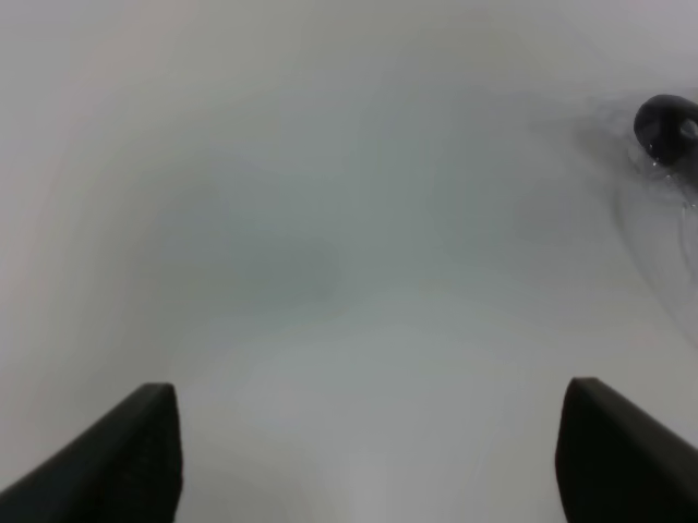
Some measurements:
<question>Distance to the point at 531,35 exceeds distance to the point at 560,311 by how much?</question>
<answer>15.3 cm</answer>
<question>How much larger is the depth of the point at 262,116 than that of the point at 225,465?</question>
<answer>13.8 cm</answer>
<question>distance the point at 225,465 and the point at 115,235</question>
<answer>15.8 cm</answer>
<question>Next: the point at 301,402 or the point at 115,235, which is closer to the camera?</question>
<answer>The point at 301,402</answer>
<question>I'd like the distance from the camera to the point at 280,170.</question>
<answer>43.0 cm</answer>
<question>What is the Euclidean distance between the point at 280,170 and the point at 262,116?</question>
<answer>5.2 cm</answer>
